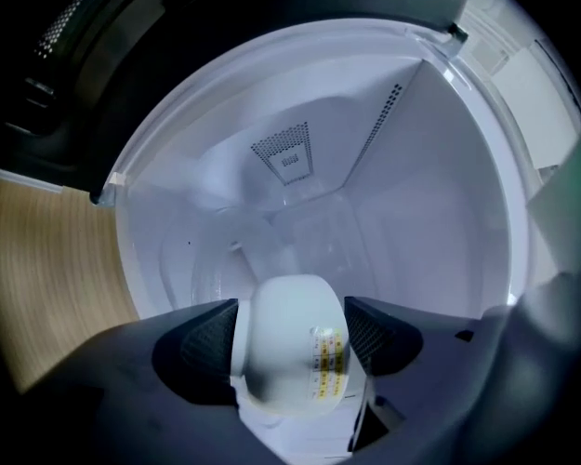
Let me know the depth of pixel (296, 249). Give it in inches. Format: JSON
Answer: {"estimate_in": 11.6}
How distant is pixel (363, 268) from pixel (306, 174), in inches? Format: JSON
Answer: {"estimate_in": 8.6}
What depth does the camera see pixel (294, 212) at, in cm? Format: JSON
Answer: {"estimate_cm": 29.1}
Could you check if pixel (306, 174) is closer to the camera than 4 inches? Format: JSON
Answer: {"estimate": false}
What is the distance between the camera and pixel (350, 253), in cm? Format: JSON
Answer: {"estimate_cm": 27.7}
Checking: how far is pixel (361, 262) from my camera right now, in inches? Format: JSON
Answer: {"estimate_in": 10.7}
